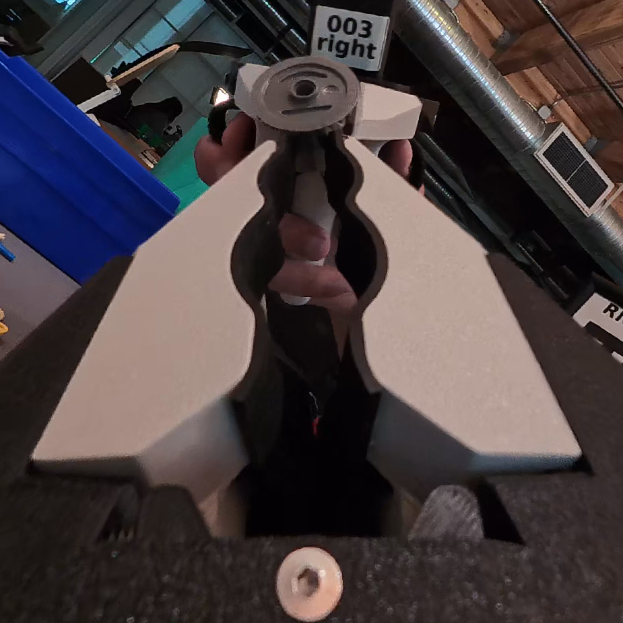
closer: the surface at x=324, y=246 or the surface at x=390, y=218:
the surface at x=390, y=218
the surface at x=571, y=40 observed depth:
285.6 cm
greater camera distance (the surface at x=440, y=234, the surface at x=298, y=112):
the surface at x=298, y=112
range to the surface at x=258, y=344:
8.1 cm
